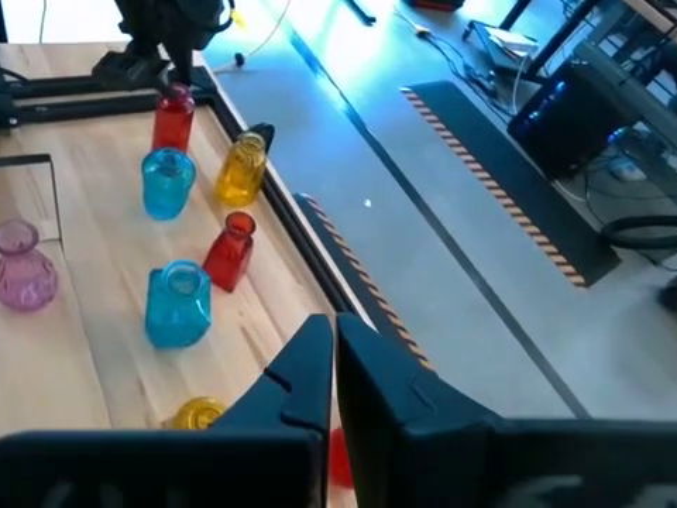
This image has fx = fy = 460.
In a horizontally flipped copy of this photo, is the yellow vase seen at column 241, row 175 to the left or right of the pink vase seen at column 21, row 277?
Left.
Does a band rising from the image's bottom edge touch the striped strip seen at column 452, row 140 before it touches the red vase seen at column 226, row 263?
No.
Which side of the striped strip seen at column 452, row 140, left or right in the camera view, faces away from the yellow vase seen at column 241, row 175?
Right.
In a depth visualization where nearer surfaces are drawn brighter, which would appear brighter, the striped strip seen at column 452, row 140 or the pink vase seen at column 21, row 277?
The pink vase.
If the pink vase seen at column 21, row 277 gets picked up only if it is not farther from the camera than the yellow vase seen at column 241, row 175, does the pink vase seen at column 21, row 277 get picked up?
Yes.
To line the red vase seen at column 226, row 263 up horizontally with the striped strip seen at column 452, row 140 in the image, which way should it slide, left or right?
Right.
